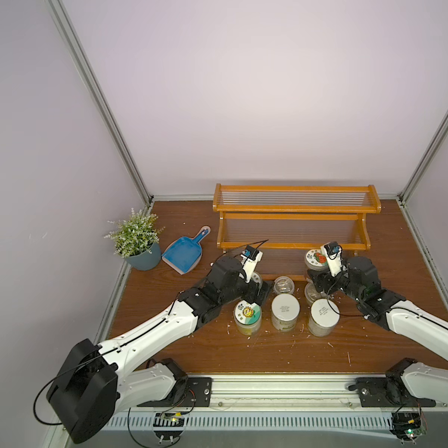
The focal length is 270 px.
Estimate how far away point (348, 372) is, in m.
0.782
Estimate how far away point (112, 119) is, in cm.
96.2
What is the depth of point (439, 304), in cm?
92.4
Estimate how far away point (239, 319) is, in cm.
79.7
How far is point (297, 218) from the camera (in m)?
0.965
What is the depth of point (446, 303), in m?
0.945
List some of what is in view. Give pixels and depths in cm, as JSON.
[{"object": "small clear tub red contents", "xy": [282, 284], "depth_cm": 89.4}, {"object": "wooden three-tier shelf", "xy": [278, 219], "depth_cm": 97.4}, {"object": "blue plastic dustpan", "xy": [183, 254], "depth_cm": 104.8}, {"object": "artificial green plant", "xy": [135, 235], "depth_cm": 89.0}, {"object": "teal plant pot", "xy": [148, 260], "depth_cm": 91.5}]
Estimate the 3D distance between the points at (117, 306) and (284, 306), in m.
0.582
